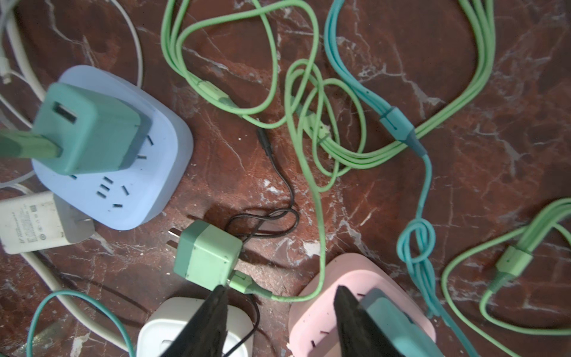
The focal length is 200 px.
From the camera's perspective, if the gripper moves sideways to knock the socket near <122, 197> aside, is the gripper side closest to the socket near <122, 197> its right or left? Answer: Left.
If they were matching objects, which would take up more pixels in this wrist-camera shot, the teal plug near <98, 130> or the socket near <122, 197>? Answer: The teal plug.
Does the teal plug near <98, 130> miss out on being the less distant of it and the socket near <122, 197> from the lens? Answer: No.
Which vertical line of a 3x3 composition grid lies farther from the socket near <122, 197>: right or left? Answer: Right.
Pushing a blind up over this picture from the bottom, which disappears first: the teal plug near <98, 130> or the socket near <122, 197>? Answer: The socket.
